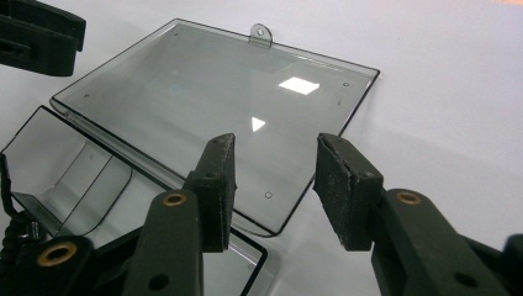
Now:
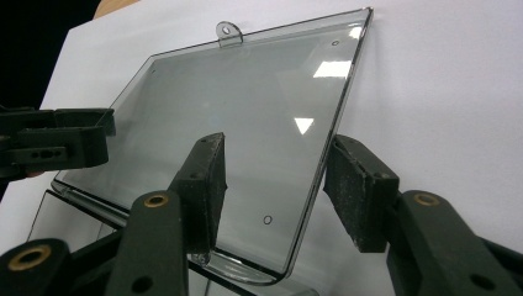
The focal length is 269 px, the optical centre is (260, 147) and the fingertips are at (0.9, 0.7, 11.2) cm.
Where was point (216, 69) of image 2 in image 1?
[239, 59]
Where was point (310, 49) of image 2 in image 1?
[325, 80]
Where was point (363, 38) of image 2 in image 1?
[368, 90]
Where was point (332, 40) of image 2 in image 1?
[344, 80]
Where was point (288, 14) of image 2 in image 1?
[314, 42]
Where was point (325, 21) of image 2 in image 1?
[343, 64]
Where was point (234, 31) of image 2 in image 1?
[267, 36]
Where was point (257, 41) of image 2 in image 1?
[283, 52]
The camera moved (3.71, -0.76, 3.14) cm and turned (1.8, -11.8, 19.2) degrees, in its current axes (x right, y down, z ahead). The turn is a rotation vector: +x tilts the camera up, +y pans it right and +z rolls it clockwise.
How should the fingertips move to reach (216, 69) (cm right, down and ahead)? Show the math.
Same point in image 1: (239, 59)
Lens distortion: small
Corrected for the turn = (239, 59) rotated by (-1.8, 11.8, -19.2) degrees = (267, 71)
Disparity in x = 267 − 216 = 51 px
Pixels from centre = 267 − 260 = 7 px
Depth = (focal length × move right − pixels from centre × move ahead) / disparity = (269 × 3.71 − 7 × 3.14) / 51 = (997.99 − 21.98) / 51 = 976.01 / 51 = 19.1 cm
Right of the camera = (x − centre x) × depth / focal length = (216 − 260) × 19.1 / 269 = -3.1 cm
Down from the camera = (y − centre y) × depth / focal length = (69 − 147) × 19.1 / 269 = -5.5 cm
Offset = (right, down, depth) − fingertips = (-3.1, -5.5, 19.1) − (0.9, 0.7, 11.2) = (-4.0, -6.2, 7.9) cm
Between the fingers? no
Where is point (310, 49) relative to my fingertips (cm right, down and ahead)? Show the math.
Same point in image 1: (325, 80)
Lens distortion: small
Corrected for the turn = (325, 80) rotated by (-1.8, 11.8, -19.2) degrees = (359, 57)
Disparity in x = 359 − 310 = 49 px
Pixels from centre = 359 − 260 = 99 px
Depth = (focal length × move right − pixels from centre × move ahead) / disparity = (269 × 3.71 − 99 × 3.14) / 49 = (997.99 − 310.86) / 49 = 687.13 / 49 = 14.0 cm
Right of the camera = (x − centre x) × depth / focal length = (310 − 260) × 14.0 / 269 = 2.6 cm
Down from the camera = (y − centre y) × depth / focal length = (49 − 147) × 14.0 / 269 = -5.1 cm
Offset = (right, down, depth) − fingertips = (2.6, -5.1, 14.0) − (0.9, 0.7, 11.2) = (1.7, -5.8, 2.8) cm
Between the fingers? no
